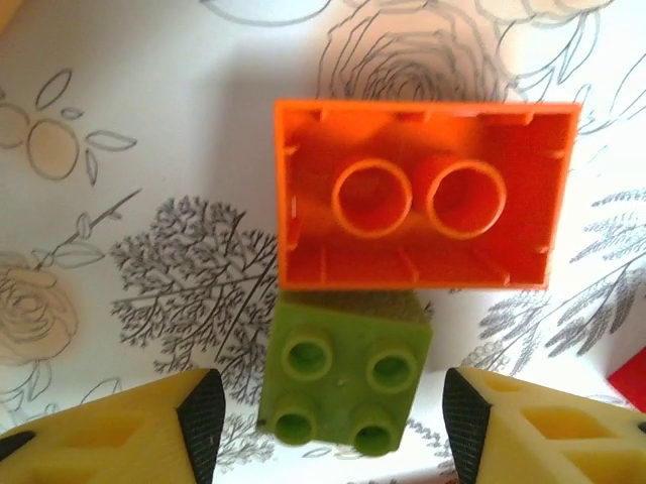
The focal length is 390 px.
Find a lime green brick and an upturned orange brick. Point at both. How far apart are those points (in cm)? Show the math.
Lime green brick: pixel (343, 388), depth ≈ 7.8 cm
Upturned orange brick: pixel (424, 197), depth ≈ 6.6 cm
Gap in the image plane ≈ 3.9 cm
Depth gap = 7.8 - 6.6 = 1.2 cm
Distance = sqrt(gap in the image plane^2 + depth gap^2) = sqrt(3.9^2 + 1.2^2) = 4.1 cm
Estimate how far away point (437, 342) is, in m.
0.098
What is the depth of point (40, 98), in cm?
8.2
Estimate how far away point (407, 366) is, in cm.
7.6
